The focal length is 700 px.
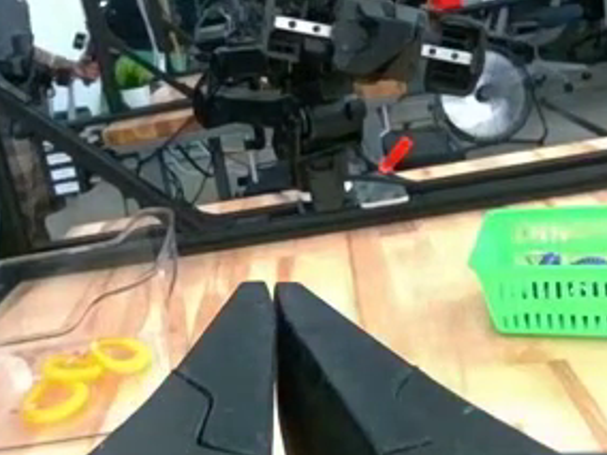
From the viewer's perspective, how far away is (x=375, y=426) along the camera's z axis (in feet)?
0.213

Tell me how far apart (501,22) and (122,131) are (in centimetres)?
397.0

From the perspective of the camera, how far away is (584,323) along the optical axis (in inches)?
18.85

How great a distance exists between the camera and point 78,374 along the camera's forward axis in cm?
51.7

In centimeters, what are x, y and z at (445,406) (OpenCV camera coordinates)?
(1.3, 1.7, 6.9)

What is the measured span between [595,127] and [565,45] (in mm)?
1531

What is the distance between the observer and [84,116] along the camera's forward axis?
1.906 m

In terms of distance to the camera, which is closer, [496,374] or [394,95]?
[496,374]

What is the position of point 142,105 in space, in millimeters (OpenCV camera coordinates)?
(-468, -353, 1953)

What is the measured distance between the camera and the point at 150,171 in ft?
5.878

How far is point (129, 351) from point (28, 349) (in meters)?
0.098

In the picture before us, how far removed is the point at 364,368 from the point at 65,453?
0.422 metres

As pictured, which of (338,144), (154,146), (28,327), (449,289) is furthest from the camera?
(154,146)

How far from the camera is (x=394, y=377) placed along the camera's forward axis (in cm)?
7.5

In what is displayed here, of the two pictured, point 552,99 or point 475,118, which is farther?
point 552,99

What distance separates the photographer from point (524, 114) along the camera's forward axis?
13.380 ft

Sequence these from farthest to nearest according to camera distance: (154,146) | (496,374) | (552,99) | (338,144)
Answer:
(552,99) > (154,146) > (338,144) > (496,374)

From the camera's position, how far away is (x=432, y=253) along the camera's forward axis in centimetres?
66.3

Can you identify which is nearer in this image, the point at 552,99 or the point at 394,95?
the point at 394,95

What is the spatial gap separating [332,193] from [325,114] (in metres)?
0.091

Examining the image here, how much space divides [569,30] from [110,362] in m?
5.498

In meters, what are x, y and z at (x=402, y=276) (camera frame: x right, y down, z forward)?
(0.085, 0.042, 0.627)

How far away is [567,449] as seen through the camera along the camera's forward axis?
38.5 cm
